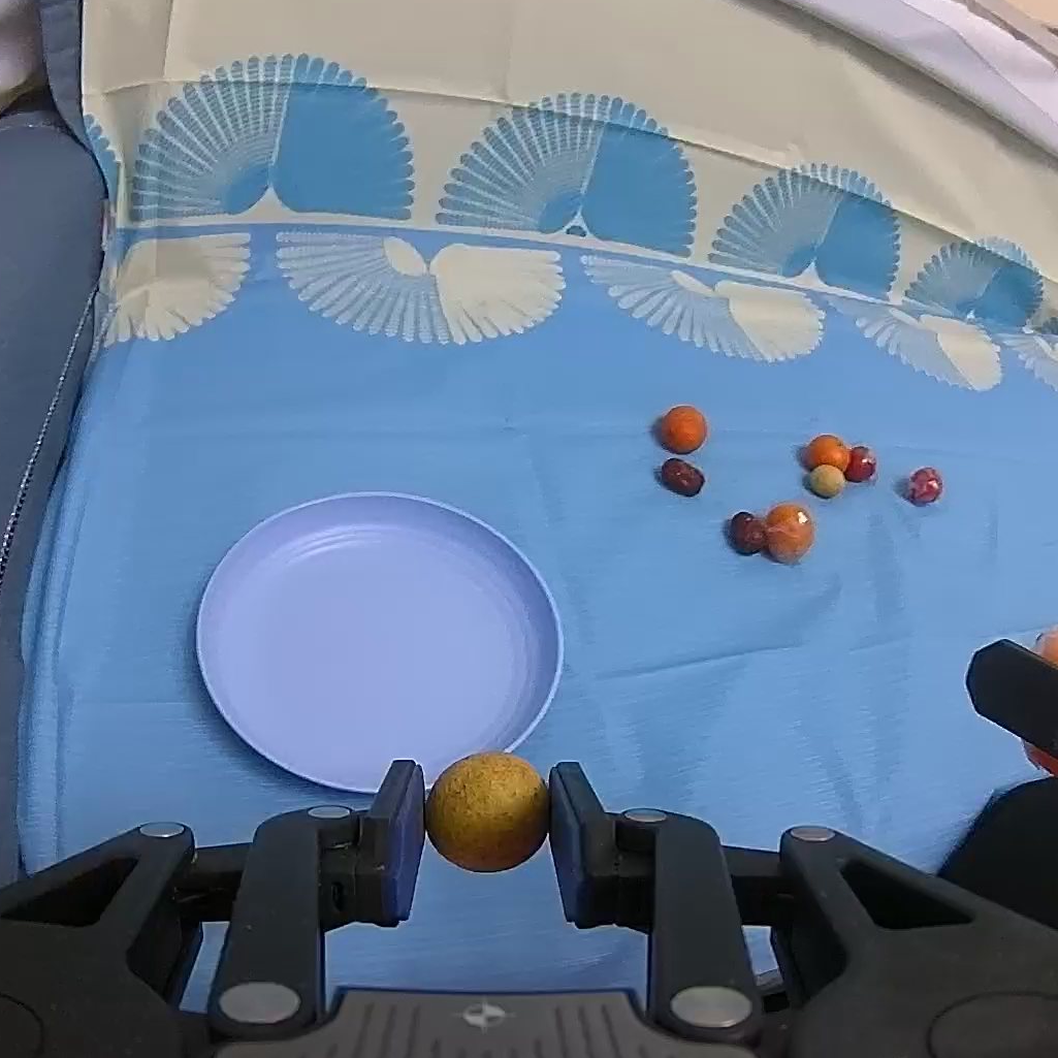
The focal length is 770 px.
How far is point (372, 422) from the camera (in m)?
0.55
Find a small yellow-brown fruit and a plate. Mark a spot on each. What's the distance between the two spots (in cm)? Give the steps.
Small yellow-brown fruit: pixel (487, 805), depth ≈ 13.1 cm
Plate: pixel (372, 628), depth ≈ 43.2 cm
Gap across the image ≈ 6.9 cm
Depth gap = 43.2 − 13.1 = 30.1 cm
Distance = √(gap across the image² + depth gap²) = √(6.9² + 30.1²) = 30.9 cm
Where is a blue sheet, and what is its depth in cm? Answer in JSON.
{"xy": [757, 698], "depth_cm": 44.3}
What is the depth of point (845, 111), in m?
0.66
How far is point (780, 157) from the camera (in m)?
0.69
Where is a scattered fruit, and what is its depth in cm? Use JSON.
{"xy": [681, 427], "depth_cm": 56.9}
